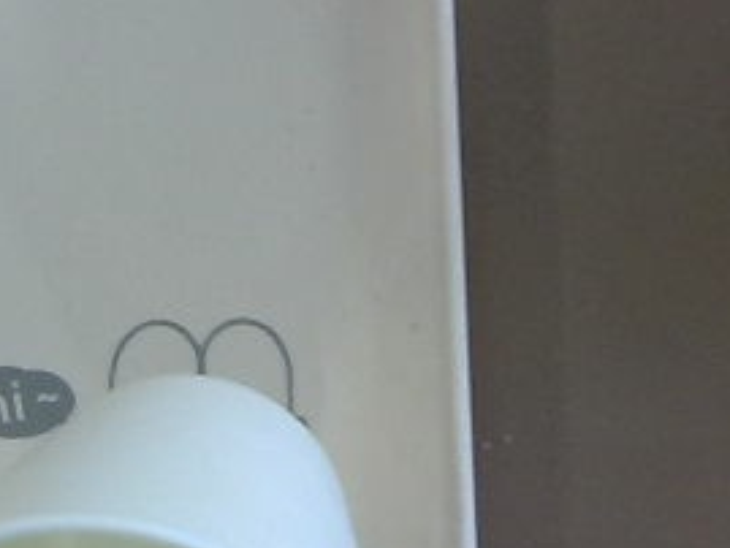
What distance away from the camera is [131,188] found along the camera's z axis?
0.272 metres

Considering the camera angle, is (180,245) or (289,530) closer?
(289,530)

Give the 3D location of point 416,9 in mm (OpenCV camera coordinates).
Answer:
(11, -54, 252)

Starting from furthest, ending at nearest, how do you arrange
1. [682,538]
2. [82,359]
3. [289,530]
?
[82,359] > [682,538] > [289,530]

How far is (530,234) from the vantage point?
25.5 centimetres

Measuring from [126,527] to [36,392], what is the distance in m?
0.094

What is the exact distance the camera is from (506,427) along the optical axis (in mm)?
261

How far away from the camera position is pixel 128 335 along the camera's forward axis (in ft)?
0.904

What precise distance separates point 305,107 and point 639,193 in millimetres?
69

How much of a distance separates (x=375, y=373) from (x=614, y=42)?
3.25 inches

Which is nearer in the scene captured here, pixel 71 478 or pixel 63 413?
pixel 71 478

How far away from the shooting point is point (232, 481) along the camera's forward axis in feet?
0.718

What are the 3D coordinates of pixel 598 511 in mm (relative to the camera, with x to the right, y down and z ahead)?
(46, 46, 259)

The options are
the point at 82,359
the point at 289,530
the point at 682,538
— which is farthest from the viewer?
the point at 82,359

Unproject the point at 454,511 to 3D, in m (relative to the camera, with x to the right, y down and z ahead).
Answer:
(0.018, 0.047, 0.261)

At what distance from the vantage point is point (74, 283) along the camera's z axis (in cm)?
27.7

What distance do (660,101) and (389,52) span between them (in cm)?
5.4

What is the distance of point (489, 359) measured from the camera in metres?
0.260

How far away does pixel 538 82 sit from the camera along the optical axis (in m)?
0.251

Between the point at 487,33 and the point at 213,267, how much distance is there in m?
0.076

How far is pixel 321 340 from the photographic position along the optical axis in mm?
265

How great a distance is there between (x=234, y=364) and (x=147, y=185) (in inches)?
1.69

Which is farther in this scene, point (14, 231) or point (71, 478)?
point (14, 231)
